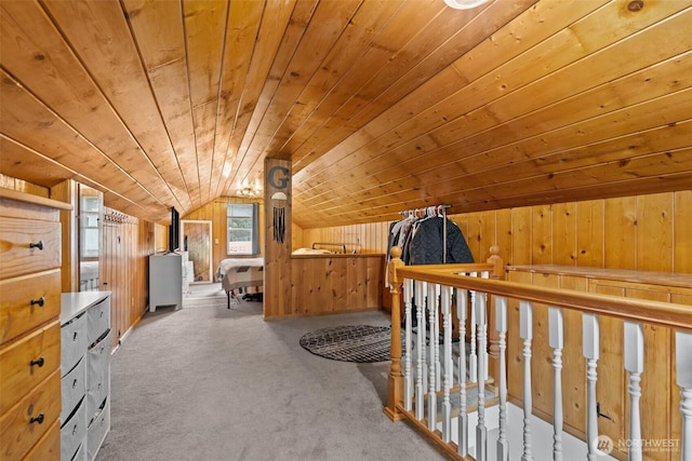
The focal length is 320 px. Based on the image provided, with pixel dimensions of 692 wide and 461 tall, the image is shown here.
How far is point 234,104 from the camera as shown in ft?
6.69

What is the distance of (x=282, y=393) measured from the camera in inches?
85.7

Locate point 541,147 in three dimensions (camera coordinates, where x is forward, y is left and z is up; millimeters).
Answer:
(1973, -1196, 510)

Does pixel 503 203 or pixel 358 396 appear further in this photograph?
pixel 503 203

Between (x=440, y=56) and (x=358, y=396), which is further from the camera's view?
(x=358, y=396)

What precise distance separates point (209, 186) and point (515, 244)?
4.50 meters

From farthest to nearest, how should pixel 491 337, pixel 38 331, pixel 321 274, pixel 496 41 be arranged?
pixel 321 274 → pixel 491 337 → pixel 496 41 → pixel 38 331

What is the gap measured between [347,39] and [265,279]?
319 centimetres

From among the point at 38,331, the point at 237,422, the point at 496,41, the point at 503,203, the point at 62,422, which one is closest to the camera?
the point at 38,331

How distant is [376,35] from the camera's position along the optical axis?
4.91 feet

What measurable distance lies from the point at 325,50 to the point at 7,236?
1433 mm

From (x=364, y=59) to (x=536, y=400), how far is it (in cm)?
230

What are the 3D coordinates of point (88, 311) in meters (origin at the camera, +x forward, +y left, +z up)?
(1.48, 1.19, -0.37)

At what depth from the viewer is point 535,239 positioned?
2.56 m

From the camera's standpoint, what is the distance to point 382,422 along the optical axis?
1854 millimetres

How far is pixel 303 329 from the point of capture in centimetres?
368

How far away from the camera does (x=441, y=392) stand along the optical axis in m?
2.16

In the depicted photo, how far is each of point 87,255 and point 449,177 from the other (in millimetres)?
2854

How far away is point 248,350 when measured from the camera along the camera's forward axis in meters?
3.00

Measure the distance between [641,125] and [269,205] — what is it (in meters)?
3.49

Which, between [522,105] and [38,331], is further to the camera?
[522,105]

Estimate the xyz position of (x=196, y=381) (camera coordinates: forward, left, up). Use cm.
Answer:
(236, 110, -111)

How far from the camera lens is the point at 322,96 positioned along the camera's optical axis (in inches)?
84.6
